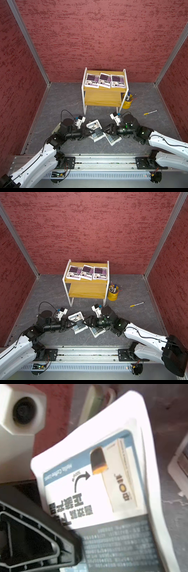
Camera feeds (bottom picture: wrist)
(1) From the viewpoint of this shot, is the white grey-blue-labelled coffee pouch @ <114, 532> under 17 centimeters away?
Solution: Yes
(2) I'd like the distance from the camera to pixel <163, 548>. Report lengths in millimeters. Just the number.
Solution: 110
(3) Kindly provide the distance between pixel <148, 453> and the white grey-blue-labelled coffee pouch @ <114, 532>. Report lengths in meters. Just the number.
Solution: 0.043
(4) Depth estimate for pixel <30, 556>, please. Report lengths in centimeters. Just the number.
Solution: 17.2
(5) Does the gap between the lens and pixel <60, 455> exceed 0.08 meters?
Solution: Yes
